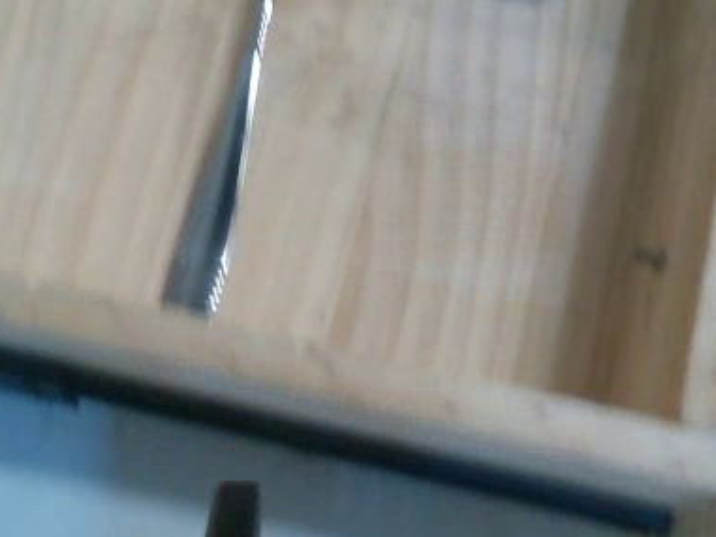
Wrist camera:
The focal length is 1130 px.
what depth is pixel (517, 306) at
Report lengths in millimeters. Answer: Approximately 413 mm.
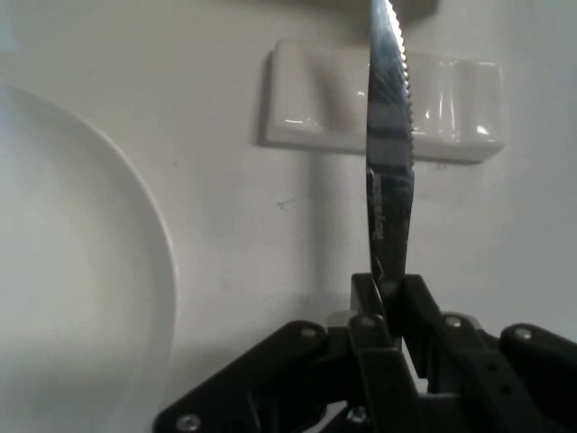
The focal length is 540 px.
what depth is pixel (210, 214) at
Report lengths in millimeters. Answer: Approximately 240 mm.
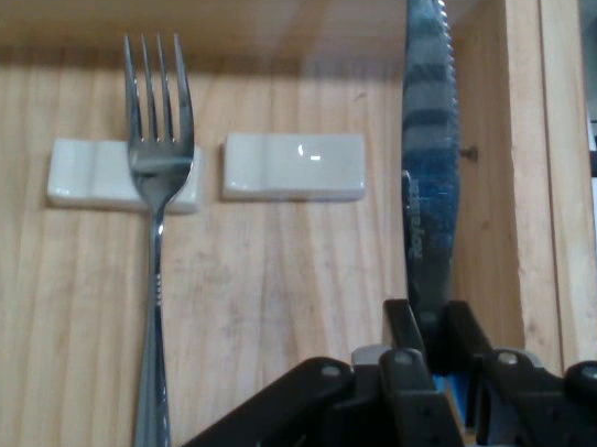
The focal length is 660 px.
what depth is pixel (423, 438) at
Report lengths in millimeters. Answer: Approximately 103 mm.
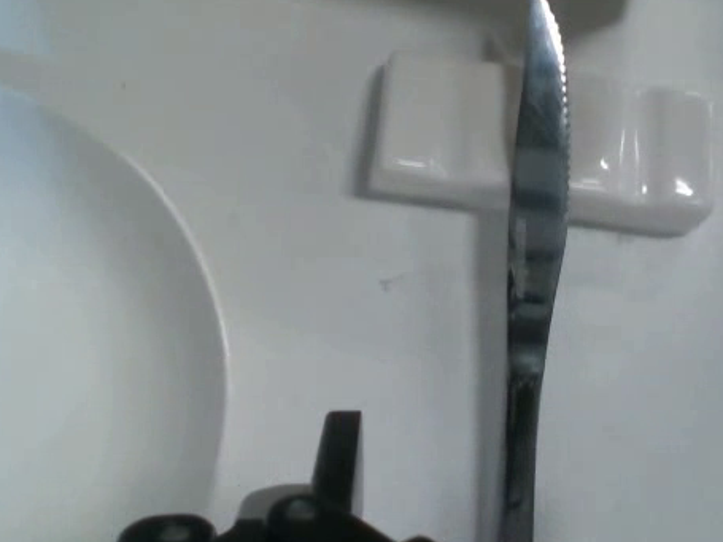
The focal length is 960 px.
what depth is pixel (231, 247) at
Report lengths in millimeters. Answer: Approximately 292 mm.
